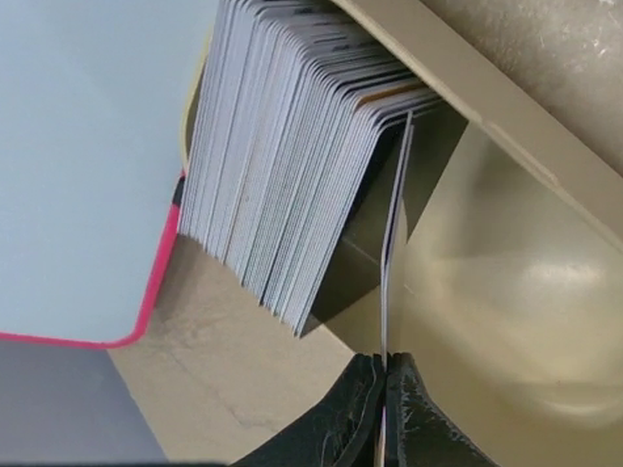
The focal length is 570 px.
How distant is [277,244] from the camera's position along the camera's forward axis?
0.570ft

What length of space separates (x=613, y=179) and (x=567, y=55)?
0.126 ft

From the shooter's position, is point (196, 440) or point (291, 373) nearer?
point (291, 373)

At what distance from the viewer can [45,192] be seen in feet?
0.811

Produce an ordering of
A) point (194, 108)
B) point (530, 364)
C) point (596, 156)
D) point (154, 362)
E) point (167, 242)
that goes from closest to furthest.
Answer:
point (596, 156) → point (194, 108) → point (530, 364) → point (167, 242) → point (154, 362)

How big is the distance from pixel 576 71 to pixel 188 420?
0.334 metres

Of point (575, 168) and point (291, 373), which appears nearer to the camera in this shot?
point (575, 168)

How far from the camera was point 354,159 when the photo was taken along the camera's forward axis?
0.144 m

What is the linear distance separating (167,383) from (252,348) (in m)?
0.104

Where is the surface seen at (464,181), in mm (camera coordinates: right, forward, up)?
(53, 191, 18)

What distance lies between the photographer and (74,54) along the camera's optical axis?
0.660ft

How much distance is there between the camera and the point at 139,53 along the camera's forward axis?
201 mm

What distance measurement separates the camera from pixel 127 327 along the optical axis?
12.61 inches

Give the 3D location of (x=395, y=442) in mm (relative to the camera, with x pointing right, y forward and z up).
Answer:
(13, 83, -32)

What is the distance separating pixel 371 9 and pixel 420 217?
7.9 cm

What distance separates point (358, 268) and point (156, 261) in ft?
0.439

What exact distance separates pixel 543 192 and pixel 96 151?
165mm

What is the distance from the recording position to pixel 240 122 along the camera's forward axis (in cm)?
16.6

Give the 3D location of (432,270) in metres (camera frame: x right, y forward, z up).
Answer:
(0.046, 0.212, -0.014)

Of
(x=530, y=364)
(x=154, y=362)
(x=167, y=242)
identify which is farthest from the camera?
(x=154, y=362)

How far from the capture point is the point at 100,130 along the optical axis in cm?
22.4

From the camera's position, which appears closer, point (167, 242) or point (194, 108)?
point (194, 108)

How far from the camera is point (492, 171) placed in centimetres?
18.4
